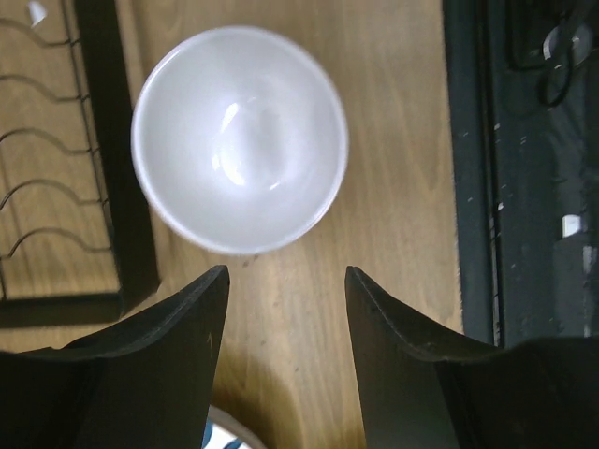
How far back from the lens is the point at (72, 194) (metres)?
approx. 0.281 m

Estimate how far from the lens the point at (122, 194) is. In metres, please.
approx. 0.225 m

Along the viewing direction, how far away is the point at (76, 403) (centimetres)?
approx. 5.4 cm

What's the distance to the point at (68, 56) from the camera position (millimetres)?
approx. 263 mm

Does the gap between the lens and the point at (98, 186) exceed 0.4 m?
nope

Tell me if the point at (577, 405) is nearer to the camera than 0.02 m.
nope

